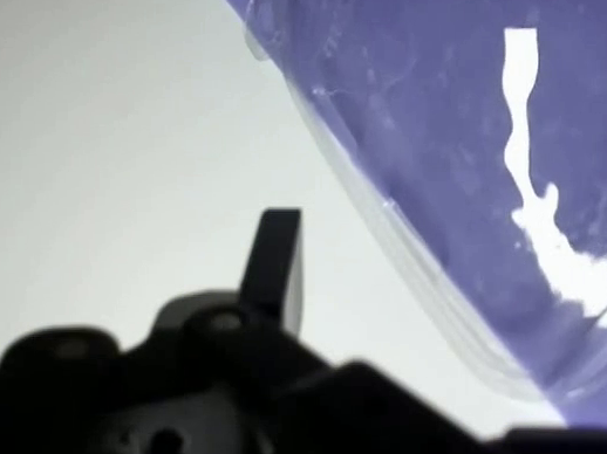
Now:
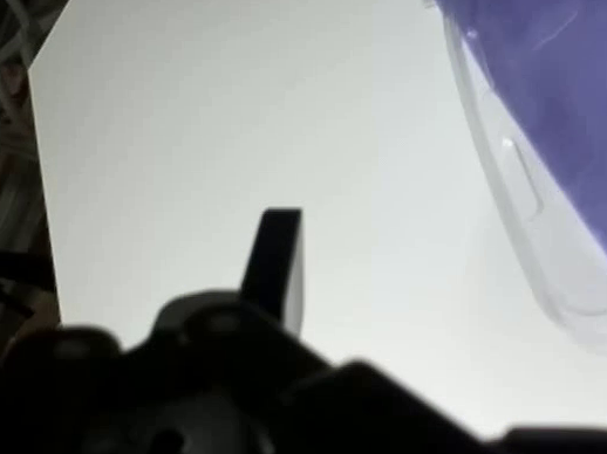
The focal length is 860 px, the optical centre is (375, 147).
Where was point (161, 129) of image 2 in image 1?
[4, 163]
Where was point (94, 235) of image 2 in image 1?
out of view
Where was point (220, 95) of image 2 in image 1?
[60, 124]
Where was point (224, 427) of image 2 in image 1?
on the gripper
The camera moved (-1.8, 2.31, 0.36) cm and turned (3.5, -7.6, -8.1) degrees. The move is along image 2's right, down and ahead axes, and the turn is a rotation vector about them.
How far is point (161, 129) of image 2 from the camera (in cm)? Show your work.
Match in image 1: (4, 163)
Lens distortion: small
Corrected for the turn = (4, 163) rotated by (-3.5, 7.6, 8.1) degrees = (130, 171)
Parallax in y = 171 − 129 = 42 px
Pixels from centre = 171 − 147 = 24 px
Depth = (focal length × move down − pixels from centre × move ahead) / parallax = (860 × 2.31 − 24 × 0.36) / 42 = (1986.6 − 8.64) / 42 = 1977.96 / 42 = 47.1 cm
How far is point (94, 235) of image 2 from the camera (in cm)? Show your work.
Match in image 1: out of view, so can't triangulate
Depth ≈ 48.9 cm
